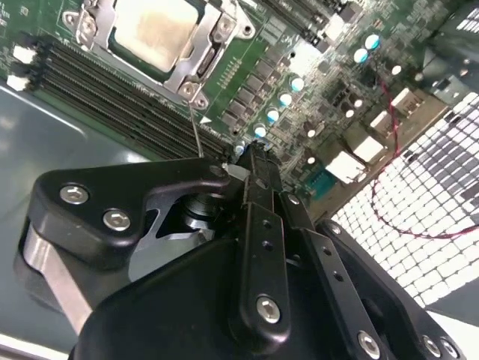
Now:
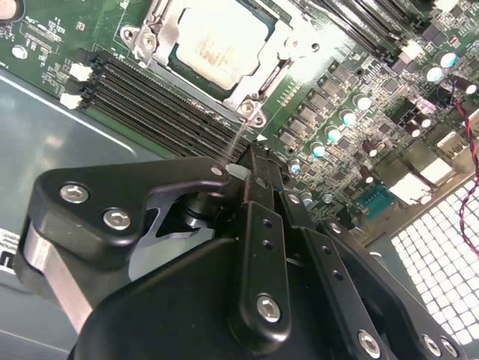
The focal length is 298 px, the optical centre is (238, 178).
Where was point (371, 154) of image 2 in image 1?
[309, 135]
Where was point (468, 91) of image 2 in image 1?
[394, 72]
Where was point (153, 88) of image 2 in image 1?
[97, 71]
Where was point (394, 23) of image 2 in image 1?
[319, 6]
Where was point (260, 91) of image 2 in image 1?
[198, 74]
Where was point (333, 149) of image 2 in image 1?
[276, 131]
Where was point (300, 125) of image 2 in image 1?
[240, 107]
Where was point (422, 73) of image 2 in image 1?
[351, 54]
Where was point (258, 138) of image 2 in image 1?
[203, 120]
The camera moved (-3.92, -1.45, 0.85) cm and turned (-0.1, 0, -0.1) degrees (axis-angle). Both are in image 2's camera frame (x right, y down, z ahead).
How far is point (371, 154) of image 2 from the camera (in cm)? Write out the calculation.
Same point in image 1: (309, 135)
Lens distortion: small
Without the rotation = (309, 135) rotated by (0.1, 0, 0.1) degrees = (309, 135)
Disparity in x = 309 − 371 = -62 px
Pixels from centre = 309 − 238 = 71 px
Depth = (focal length × move right − pixels from centre × move ahead) ÷ disparity = (298 × (-3.92) − 71 × 0.85) ÷ (-62) = (-1168.16 − 60.35) ÷ (-62) = -1228.51 ÷ (-62) = 19.8 cm
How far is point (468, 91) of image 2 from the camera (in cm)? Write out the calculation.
Same point in image 1: (394, 72)
Lens distortion: small
Without the rotation = (394, 72) rotated by (0.1, 0, 0.1) degrees = (394, 72)
Disparity in x = 394 − 468 = -74 px
Pixels from centre = 394 − 238 = 156 px
Depth = (focal length × move right − pixels from centre × move ahead) ÷ disparity = (298 × (-3.92) − 156 × 0.85) ÷ (-74) = (-1168.16 − 132.6) ÷ (-74) = -1300.76 ÷ (-74) = 17.6 cm
